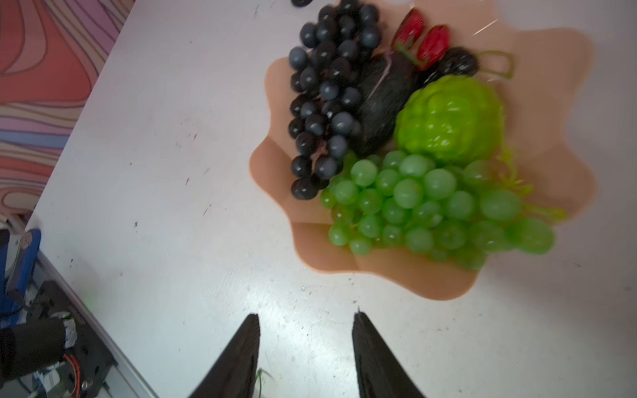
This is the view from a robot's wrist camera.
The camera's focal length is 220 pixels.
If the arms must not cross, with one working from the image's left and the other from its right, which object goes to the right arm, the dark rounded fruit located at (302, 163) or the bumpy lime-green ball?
the bumpy lime-green ball
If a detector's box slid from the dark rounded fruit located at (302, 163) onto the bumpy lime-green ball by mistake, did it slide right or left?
right
